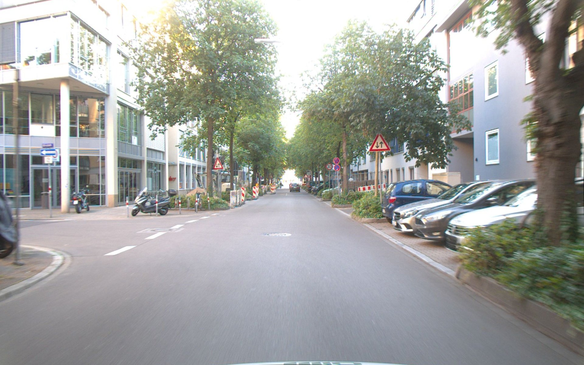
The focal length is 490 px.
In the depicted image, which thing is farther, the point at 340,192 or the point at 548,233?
the point at 340,192

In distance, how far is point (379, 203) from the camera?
18.9 meters

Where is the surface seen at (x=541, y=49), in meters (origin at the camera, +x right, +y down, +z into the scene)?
(3.34, -1.70, 6.70)

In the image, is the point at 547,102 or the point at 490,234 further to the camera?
the point at 490,234

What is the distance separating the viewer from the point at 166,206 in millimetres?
24894

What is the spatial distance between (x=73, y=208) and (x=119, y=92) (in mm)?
7564

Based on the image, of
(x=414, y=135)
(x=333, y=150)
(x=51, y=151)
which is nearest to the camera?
(x=414, y=135)

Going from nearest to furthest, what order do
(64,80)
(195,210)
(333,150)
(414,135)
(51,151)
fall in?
(414,135), (51,151), (64,80), (195,210), (333,150)

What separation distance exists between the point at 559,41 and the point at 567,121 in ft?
3.21

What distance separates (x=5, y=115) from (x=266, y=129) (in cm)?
2792

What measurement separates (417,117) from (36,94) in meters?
21.6

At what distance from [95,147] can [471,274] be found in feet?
88.5

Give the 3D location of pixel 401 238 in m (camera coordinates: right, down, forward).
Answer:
(2.88, 1.55, 13.43)

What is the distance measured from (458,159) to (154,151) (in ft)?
78.2

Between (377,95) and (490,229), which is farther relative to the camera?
(377,95)

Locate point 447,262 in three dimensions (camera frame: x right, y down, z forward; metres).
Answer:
(2.89, 1.52, 9.42)

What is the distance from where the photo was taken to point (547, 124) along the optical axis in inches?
256

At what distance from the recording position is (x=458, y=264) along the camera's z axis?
8826 millimetres

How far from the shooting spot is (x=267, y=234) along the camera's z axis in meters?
13.9

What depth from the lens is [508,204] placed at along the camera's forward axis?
980 cm

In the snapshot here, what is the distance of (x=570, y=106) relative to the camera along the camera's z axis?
20.8 ft

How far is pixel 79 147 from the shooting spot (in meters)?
29.2

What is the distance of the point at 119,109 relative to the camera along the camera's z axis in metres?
31.9
